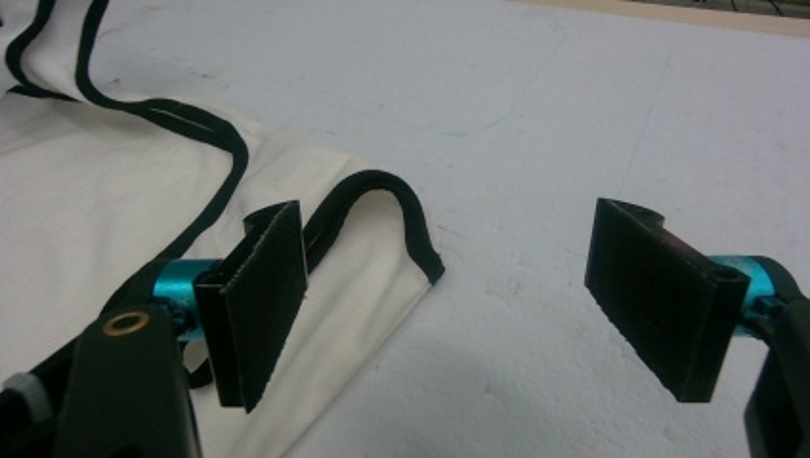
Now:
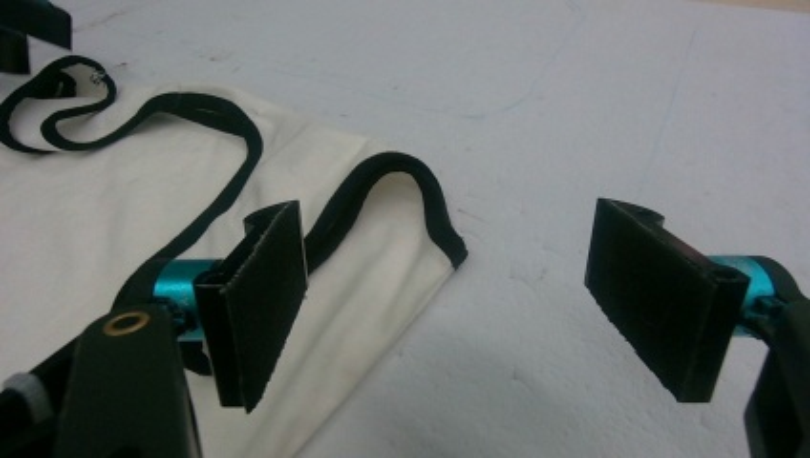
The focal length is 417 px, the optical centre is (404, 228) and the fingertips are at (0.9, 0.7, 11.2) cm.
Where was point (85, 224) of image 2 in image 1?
[73, 239]
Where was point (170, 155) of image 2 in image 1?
[159, 171]
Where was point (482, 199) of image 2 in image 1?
[461, 215]
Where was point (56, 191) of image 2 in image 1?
[46, 207]
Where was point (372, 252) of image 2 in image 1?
[352, 268]
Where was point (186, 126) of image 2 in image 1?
[175, 144]
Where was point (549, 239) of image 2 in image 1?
[524, 255]
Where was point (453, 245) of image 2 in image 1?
[431, 261]
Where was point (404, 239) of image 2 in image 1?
[383, 255]
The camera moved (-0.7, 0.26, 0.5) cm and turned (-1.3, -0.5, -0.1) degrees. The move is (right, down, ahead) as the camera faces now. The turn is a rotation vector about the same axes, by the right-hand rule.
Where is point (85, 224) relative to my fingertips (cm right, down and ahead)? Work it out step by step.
Same point in image 1: (73, 239)
Lens distortion: small
Corrected for the turn = (73, 239) rotated by (1.3, 0.5, 0.1) degrees = (79, 229)
Shift in x = 79 − 85 = -6 px, too small to triangulate
Depth ≈ 19.8 cm
Right of the camera ≈ -15.3 cm
Down from the camera ≈ -0.2 cm
Offset = (right, down, depth) − fingertips = (-15.3, -0.2, 19.8) − (0.9, 0.7, 11.2) = (-16.2, -0.9, 8.6) cm
Between the fingers? no
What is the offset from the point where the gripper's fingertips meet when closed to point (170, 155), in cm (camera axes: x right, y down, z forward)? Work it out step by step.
Same point in image 1: (159, 171)
Lens distortion: small
Corrected for the turn = (159, 171) rotated by (1.3, 0.5, 0.1) degrees = (163, 161)
Shift in x = 163 − 170 = -7 px, too small to triangulate
Depth ≈ 23.1 cm
Right of the camera = (x − centre x) × depth / focal length = (170 − 404) × 23.1 / 417 = -13.0 cm
Down from the camera = (y − centre y) × depth / focal length = (155 − 228) × 23.1 / 417 = -4.0 cm
Offset = (right, down, depth) − fingertips = (-13.0, -4.0, 23.1) − (0.9, 0.7, 11.2) = (-13.9, -4.7, 11.9) cm
Between the fingers? no
